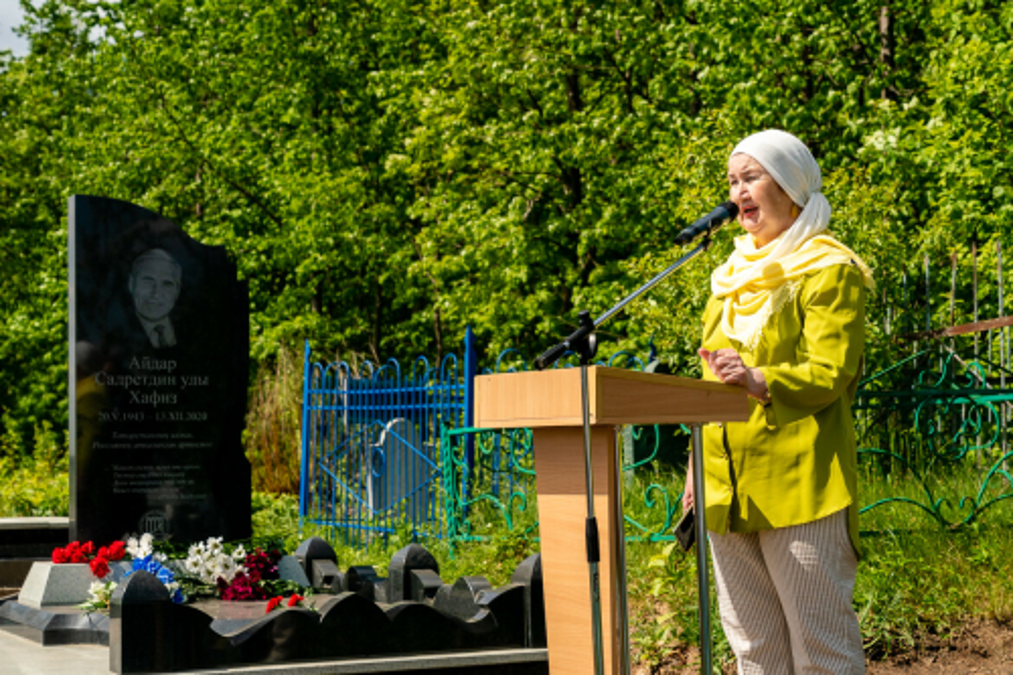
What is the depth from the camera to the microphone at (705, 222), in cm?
280.8
